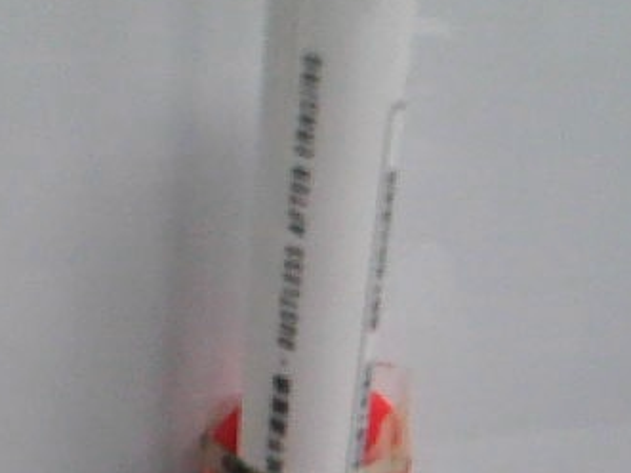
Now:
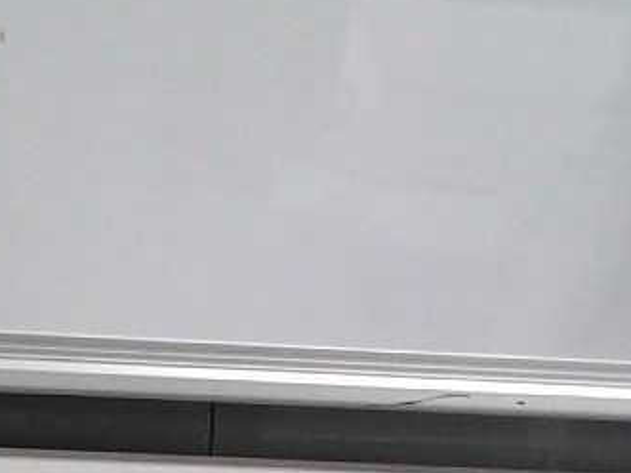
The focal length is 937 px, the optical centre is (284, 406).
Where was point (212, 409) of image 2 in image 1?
out of view
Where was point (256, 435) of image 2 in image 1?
out of view
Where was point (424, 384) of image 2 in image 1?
out of view
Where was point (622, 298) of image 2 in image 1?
out of view
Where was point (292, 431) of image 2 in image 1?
out of view
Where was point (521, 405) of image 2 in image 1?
out of view
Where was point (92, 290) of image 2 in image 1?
out of view
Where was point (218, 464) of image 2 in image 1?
out of view
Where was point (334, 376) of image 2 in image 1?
out of view
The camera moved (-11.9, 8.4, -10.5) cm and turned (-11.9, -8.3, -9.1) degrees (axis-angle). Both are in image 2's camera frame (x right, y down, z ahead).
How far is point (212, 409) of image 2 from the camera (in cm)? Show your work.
Match in image 1: out of view, so can't triangulate
Estimated depth ≈ 30.4 cm
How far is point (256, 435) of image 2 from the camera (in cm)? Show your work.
Match in image 1: out of view, so can't triangulate
Estimated depth ≈ 31.4 cm
